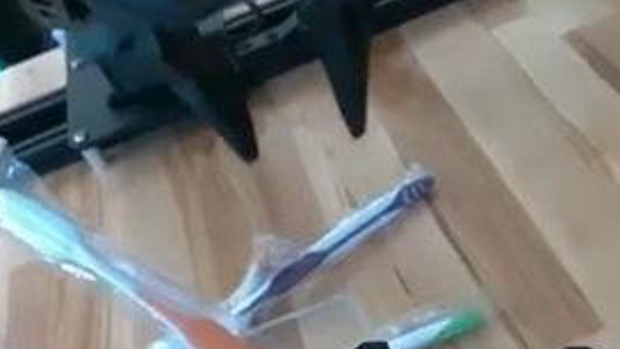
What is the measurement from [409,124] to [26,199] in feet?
0.853

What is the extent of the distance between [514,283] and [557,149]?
9.7cm

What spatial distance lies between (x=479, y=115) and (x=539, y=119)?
0.038 m

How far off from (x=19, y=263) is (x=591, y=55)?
0.384 meters

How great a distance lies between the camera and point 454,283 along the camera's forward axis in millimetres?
362

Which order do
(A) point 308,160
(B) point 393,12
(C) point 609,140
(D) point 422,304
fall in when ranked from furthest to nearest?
(B) point 393,12 > (A) point 308,160 > (C) point 609,140 > (D) point 422,304

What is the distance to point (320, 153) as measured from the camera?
1.553 feet

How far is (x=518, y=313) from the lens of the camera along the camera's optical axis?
0.336m

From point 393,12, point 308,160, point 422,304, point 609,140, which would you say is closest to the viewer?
point 422,304

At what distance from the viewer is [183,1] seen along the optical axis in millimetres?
306

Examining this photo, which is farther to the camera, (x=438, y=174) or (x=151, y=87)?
(x=151, y=87)

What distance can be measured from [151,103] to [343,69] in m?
0.218

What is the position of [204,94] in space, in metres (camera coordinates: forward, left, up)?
(0.401, 0.053, 0.040)

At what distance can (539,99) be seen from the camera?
17.41 inches

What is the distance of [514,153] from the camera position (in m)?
0.415

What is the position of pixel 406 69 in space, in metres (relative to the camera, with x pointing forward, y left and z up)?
(0.509, -0.067, 0.071)

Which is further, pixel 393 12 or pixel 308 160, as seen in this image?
pixel 393 12

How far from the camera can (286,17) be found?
573mm

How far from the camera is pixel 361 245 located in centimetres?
40.4

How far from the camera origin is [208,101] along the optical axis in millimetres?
403

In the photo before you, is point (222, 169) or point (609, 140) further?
point (222, 169)

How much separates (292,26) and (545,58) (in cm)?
18.0

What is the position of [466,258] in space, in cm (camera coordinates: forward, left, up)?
(37.2, -8.1, -4.3)
